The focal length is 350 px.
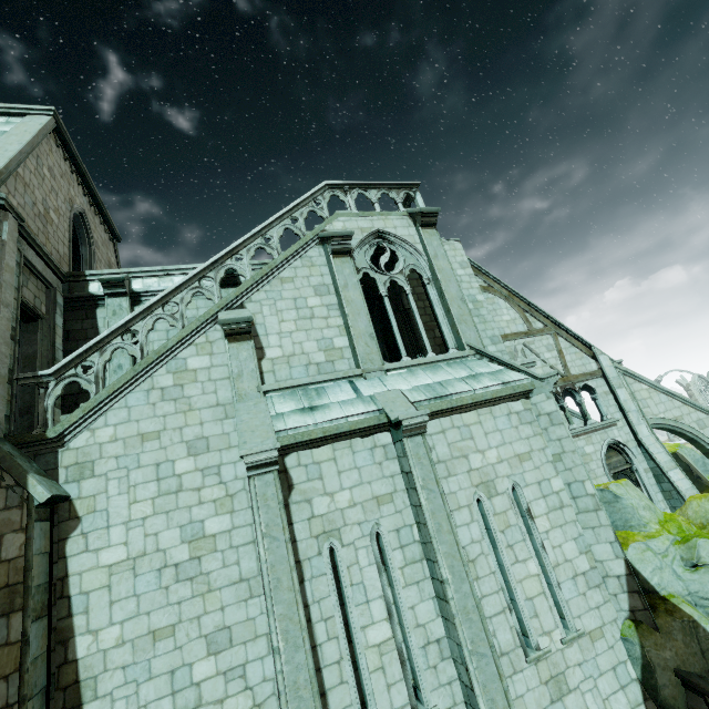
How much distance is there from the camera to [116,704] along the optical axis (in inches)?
236

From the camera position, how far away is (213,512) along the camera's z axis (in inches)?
292

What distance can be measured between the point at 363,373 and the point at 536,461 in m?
4.67

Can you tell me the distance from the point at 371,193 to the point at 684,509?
1279 centimetres

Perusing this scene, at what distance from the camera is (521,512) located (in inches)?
320

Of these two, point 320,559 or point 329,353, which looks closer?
point 320,559

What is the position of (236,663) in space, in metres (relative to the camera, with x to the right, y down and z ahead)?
(-2.19, 5.73, 6.58)

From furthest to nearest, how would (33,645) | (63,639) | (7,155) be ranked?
(7,155) → (63,639) → (33,645)

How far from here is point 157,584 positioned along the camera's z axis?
6.74 meters

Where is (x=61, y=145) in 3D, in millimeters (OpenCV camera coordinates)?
(-10513, -7492, 12719)

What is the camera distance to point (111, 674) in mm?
6125

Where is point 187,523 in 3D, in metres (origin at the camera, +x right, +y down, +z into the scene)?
(-3.40, 3.44, 7.23)

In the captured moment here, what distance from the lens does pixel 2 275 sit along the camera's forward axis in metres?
7.60

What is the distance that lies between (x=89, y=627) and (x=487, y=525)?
786 cm

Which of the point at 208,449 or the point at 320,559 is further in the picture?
the point at 208,449

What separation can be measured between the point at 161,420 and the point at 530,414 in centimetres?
882

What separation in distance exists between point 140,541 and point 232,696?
325cm

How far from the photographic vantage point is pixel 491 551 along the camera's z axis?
24.5ft

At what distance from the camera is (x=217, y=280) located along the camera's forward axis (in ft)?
30.8

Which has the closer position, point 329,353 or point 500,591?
point 500,591

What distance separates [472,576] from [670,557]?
501 centimetres

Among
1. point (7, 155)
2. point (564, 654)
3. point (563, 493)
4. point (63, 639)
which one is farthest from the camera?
point (7, 155)

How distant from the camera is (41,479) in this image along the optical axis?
6.52 metres
